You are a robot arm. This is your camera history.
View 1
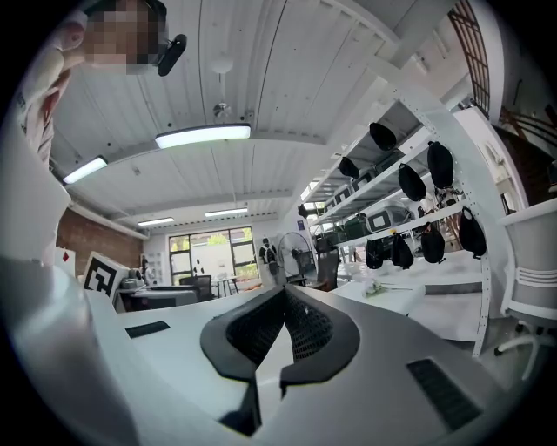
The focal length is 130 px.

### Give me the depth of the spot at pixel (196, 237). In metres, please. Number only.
4.51

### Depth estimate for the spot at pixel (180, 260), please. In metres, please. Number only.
4.23

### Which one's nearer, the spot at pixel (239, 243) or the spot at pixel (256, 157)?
spot at pixel (256, 157)

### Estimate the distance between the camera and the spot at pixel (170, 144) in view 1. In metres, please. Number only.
1.19

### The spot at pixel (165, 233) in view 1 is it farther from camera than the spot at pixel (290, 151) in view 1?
Yes

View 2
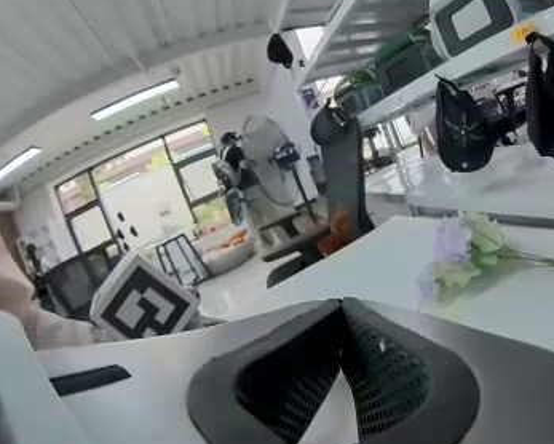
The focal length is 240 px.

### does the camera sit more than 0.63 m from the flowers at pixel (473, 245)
No

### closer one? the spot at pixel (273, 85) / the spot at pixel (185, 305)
spot at pixel (185, 305)

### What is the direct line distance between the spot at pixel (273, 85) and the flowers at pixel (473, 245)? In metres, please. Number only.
4.71

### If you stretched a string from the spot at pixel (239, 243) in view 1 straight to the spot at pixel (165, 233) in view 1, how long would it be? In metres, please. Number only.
3.19

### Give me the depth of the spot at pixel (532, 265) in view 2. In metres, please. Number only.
0.22

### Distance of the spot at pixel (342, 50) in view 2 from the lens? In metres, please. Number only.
1.05

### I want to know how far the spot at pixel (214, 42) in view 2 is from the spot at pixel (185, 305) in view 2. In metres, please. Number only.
3.32

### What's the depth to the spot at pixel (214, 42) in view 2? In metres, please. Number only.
2.53

